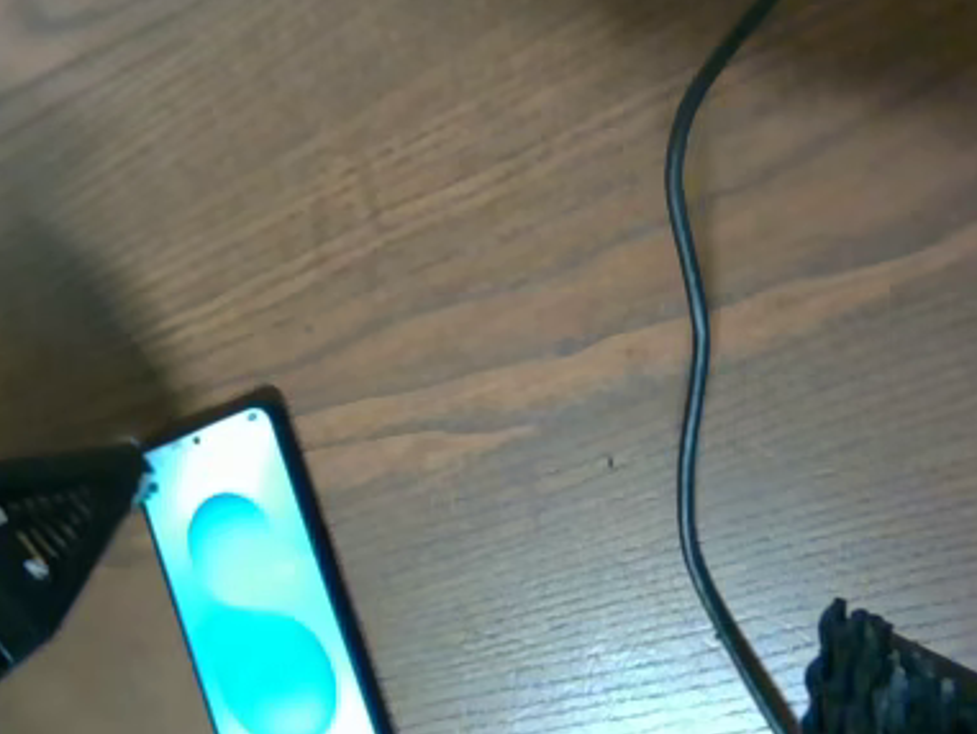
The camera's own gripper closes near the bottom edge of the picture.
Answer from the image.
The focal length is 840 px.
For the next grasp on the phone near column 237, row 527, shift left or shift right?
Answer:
Left
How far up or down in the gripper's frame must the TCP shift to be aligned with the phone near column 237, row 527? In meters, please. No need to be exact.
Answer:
Down 0.10 meters
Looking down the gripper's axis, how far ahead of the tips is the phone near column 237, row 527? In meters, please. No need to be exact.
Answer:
0.21 meters
